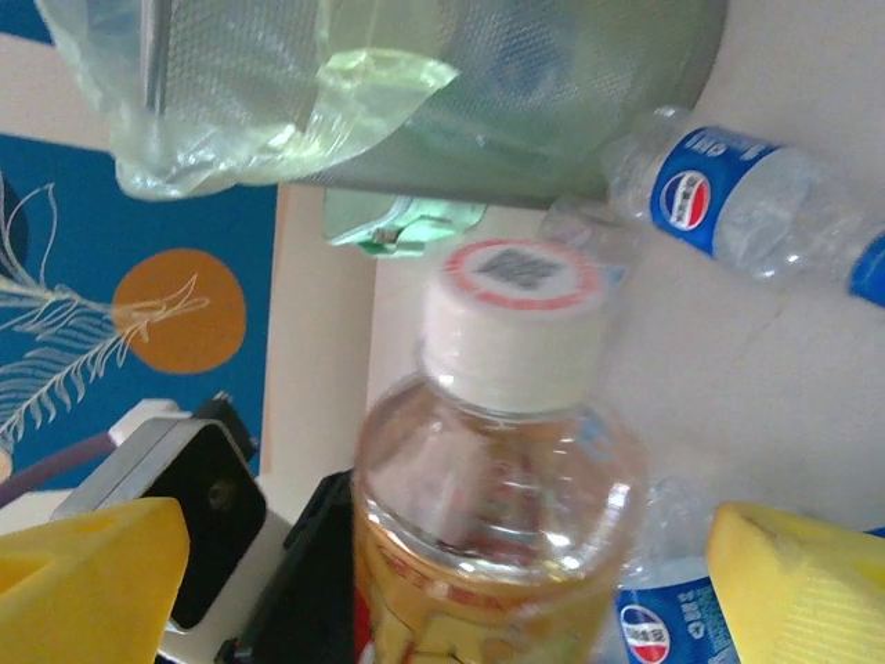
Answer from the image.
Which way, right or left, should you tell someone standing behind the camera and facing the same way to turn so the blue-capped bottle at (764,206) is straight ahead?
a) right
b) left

a

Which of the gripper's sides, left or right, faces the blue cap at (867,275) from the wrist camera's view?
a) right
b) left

a

